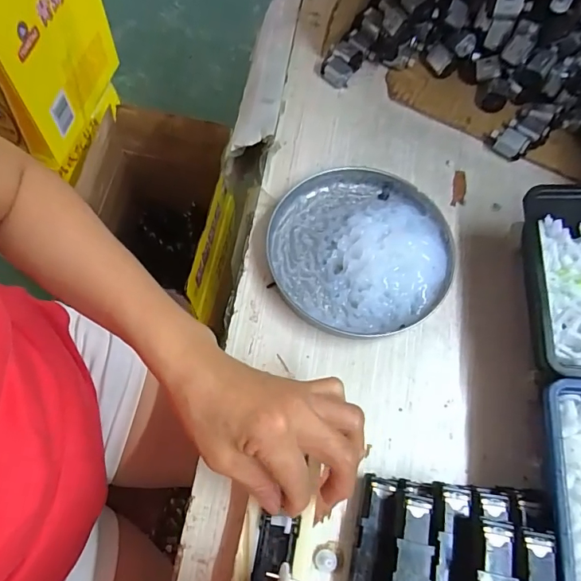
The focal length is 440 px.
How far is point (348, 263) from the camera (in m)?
0.347
